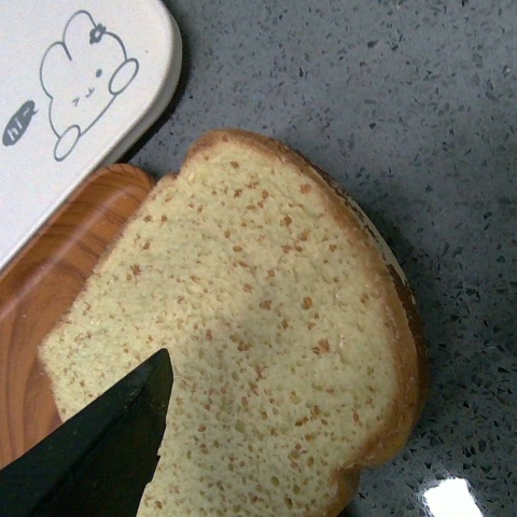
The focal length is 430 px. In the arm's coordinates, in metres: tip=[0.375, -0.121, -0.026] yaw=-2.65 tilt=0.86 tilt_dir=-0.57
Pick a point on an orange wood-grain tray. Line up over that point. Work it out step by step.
Orange wood-grain tray: pixel (8, 411)
Going straight down, the gripper lands at: (338, 359)
Error right in the image ~ -0.193 m
Error up in the image ~ -0.030 m
Image right, in the arm's axes = (cos(yaw), sin(yaw)) = (cos(-2.65), sin(-2.65)) = (-0.882, -0.472)
Image up, in the arm's axes = (-sin(yaw), cos(yaw)) = (0.472, -0.882)
Move = error right * image right + error up * image up = -0.193 * (-0.882, -0.472) + (-0.030) * (0.472, -0.882) = (0.156, 0.118) m
New position = tip + move = (0.375, -0.121) + (0.156, 0.118) = (0.531, -0.003) m
Distance to move = sqrt(0.156**2 + 0.118**2) = 0.196 m
Lined up to begin with (within 0.02 m)? 0.196 >= 0.02, so no
